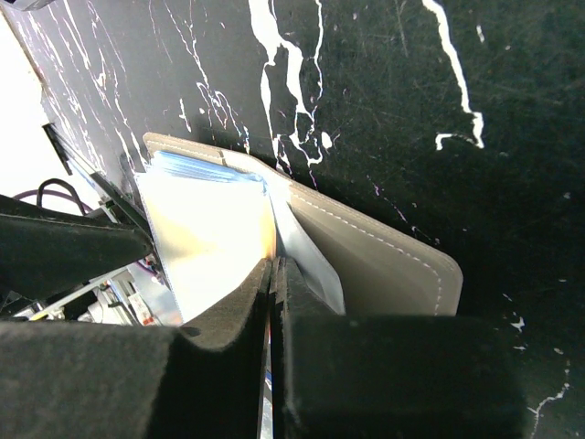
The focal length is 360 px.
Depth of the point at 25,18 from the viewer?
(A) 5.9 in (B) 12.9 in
B
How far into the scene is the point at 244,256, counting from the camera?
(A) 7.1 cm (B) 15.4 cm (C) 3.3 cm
B
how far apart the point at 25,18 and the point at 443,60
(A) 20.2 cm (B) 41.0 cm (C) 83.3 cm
B
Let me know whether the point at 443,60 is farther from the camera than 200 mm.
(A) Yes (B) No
B
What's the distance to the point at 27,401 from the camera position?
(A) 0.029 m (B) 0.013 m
A
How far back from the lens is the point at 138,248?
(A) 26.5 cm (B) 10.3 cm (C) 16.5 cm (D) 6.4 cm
C
